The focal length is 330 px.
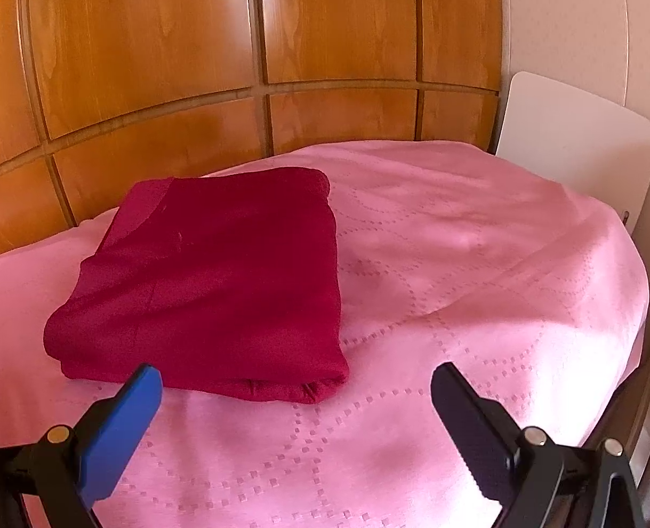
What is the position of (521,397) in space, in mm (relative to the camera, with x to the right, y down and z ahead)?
(133, 87, 177)

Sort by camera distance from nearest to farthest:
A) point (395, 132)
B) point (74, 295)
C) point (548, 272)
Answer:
point (74, 295) < point (548, 272) < point (395, 132)

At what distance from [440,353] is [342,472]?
104mm

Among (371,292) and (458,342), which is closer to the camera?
(458,342)

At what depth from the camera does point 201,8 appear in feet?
1.299

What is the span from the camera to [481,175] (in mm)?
517

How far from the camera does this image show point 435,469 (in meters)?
0.147

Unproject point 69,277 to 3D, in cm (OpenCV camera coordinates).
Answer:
(-28.3, 1.4, 28.3)

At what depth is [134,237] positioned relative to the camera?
0.242 metres

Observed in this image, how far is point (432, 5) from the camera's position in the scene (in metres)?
0.587

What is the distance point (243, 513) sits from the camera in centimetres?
12.6

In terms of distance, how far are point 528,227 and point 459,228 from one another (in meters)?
0.108

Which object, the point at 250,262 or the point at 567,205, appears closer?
the point at 250,262

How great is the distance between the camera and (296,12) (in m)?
0.477

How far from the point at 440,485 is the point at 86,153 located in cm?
62.8

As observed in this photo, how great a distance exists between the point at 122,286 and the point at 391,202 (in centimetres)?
32.0

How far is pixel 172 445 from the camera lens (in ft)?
0.506
